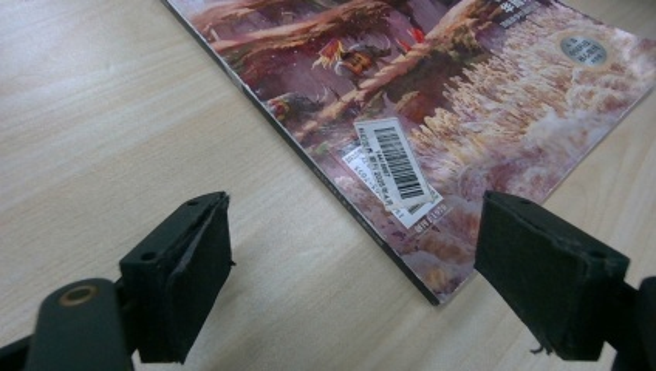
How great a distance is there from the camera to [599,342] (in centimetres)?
6.1

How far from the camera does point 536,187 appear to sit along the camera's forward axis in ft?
0.432

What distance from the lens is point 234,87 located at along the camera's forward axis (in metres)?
0.146

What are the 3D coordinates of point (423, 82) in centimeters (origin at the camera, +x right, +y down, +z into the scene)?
(4.3, -4.7, 15.2)

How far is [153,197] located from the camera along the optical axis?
0.390 ft

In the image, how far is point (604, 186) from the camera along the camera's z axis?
14.5 cm

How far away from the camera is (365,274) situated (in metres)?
0.115

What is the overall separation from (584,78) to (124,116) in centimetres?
21.5

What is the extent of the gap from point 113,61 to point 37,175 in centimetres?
5.9

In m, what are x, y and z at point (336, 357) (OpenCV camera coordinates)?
(0.003, 0.052, 0.102)

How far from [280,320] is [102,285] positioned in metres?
0.057

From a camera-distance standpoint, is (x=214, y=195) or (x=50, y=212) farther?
(x=50, y=212)

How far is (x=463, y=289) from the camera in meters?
0.116

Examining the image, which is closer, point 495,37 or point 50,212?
point 50,212

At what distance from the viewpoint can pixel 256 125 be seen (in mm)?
138

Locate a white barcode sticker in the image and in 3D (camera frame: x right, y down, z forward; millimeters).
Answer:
(395,166), at (26, -8, 128)

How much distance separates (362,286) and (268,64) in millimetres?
100

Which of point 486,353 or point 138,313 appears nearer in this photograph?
point 138,313
